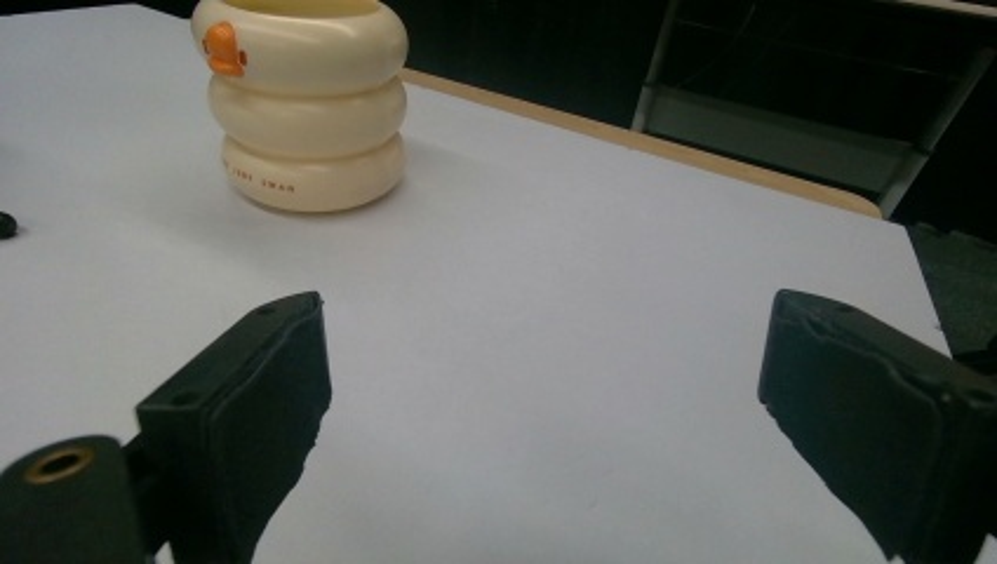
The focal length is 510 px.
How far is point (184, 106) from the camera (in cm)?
38.3
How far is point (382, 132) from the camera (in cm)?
27.2
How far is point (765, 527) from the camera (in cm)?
17.0
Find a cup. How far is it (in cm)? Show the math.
Position in the image: (309, 106)
Edges: (210, 106), (405, 106)
Span in the image = 405 - 210 = 195 px
Physical span ≈ 9.7 cm
Depth = focal length * physical span / span in the image = 510 * 9.7 / 195 = 25.4 cm
